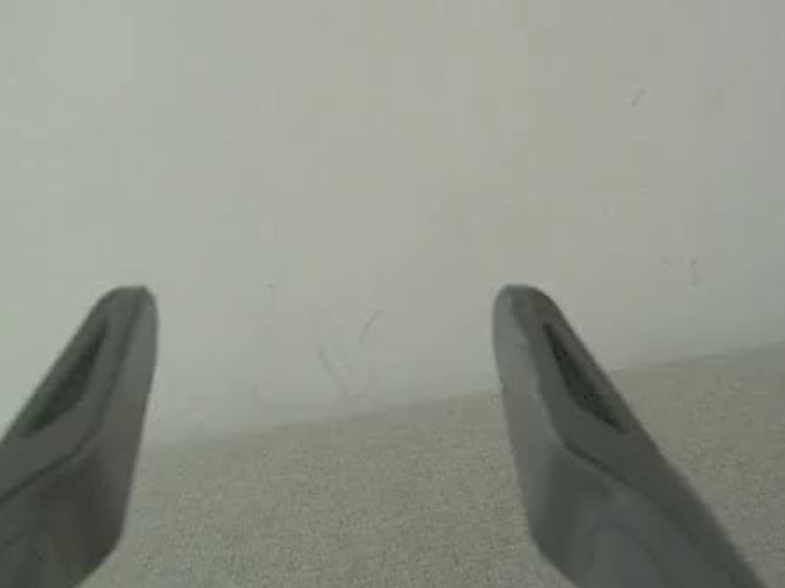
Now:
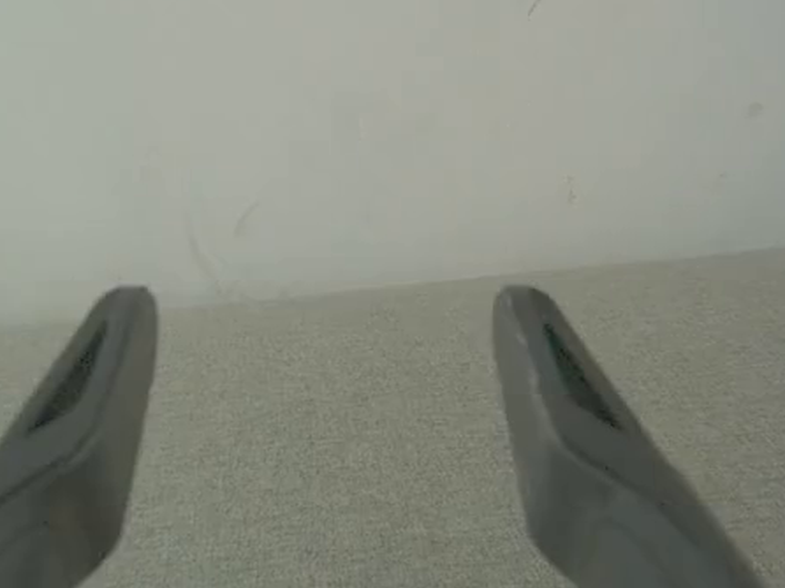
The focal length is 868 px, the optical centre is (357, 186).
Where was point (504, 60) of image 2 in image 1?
[613, 151]
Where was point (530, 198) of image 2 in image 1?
[655, 284]
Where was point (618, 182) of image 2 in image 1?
[746, 261]
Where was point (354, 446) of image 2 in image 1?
[500, 562]
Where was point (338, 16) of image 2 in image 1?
[445, 125]
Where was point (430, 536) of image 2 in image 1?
out of view
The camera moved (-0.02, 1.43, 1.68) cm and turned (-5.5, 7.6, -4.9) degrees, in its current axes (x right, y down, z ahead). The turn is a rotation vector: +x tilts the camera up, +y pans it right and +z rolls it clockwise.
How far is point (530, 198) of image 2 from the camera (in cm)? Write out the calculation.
In image 1: (655, 284)
Lens distortion: small
With the camera's turn undone = (655, 284) rotated by (5.5, -7.6, 4.9) degrees = (524, 218)
Disparity in y = 218 - 198 = 20 px
Pixels from centre = 218 - 186 = 32 px
Depth = (focal length * move down - pixels from centre * move ahead) / disparity = (868 * 1.43 - 32 * 1.68) / 20 = (1241.24 - 53.76) / 20 = 1187.48 / 20 = 59.4 cm
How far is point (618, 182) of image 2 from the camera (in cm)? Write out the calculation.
In image 1: (746, 261)
Lens distortion: small
With the camera's turn undone = (746, 261) rotated by (5.5, -7.6, 4.9) degrees = (609, 202)
Disparity in y = 202 - 182 = 20 px
Pixels from centre = 202 - 186 = 16 px
Depth = (focal length * move down - pixels from centre * move ahead) / disparity = (868 * 1.43 - 16 * 1.68) / 20 = (1241.24 - 26.88) / 20 = 1214.36 / 20 = 60.7 cm
